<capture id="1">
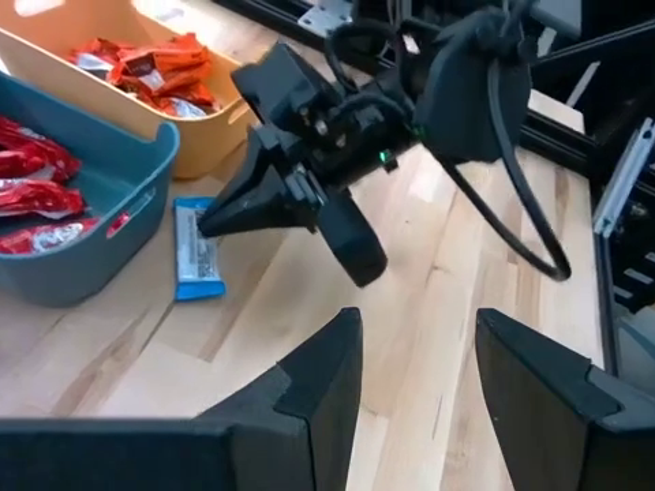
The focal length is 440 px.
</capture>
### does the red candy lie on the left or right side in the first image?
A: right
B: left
B

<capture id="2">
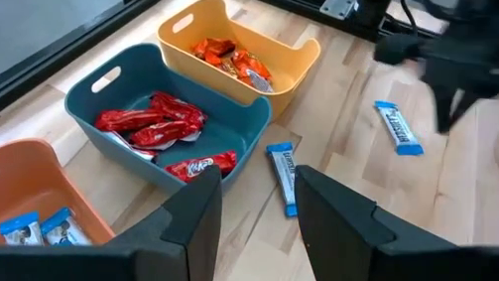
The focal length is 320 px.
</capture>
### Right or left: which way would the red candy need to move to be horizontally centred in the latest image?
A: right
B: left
A

